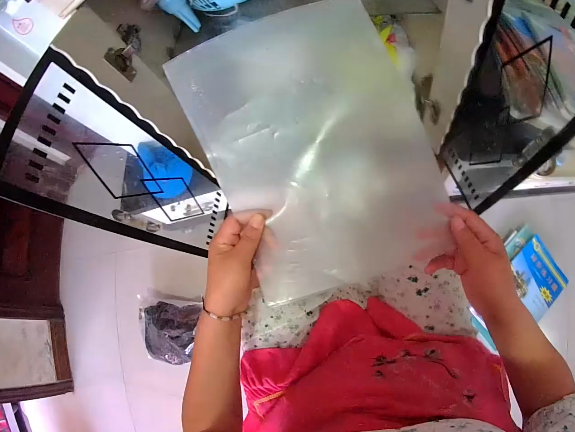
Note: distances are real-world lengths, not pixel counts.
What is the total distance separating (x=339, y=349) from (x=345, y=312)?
0.249 ft

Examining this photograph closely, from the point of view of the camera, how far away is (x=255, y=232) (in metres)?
0.309

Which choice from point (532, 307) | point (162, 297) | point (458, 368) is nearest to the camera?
point (458, 368)

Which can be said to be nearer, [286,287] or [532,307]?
[286,287]

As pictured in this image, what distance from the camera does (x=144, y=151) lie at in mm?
600

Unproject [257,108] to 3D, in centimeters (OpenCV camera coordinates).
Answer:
(-3.3, -11.3, 27.5)

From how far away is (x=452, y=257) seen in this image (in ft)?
0.890

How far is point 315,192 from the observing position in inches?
11.61

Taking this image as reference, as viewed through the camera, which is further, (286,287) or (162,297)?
(162,297)

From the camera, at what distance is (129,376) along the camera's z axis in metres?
0.905

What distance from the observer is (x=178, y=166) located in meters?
0.622

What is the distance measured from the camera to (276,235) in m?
0.314

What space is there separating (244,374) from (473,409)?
33.4 centimetres

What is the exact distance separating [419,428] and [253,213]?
0.282 metres

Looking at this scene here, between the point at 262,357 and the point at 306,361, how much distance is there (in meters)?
0.067

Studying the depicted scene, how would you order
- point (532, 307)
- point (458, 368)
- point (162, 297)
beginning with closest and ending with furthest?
point (458, 368) → point (532, 307) → point (162, 297)

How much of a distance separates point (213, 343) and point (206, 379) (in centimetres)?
4.9

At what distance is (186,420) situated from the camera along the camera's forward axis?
275mm

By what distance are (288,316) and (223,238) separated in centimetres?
15.8

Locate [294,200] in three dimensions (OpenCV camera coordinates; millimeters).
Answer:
(8, -16, 303)

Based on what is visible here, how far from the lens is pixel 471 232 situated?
9.21 inches

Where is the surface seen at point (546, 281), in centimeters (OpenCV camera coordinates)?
(78.5, 17.8, 55.3)
